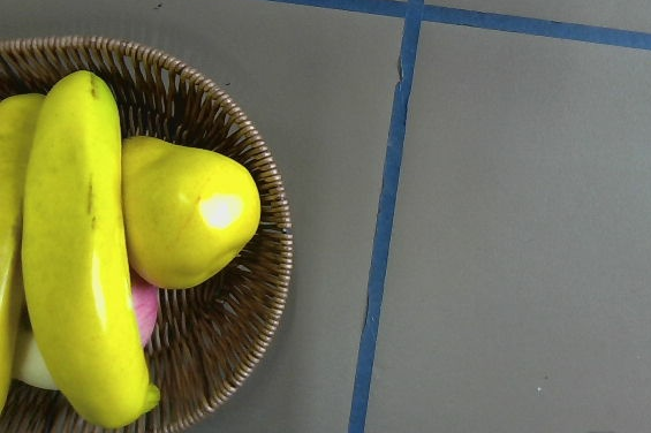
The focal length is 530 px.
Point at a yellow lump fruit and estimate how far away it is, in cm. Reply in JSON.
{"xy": [186, 210], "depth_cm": 25.9}
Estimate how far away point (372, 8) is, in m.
0.332
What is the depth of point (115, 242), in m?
0.246
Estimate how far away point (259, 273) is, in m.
0.310
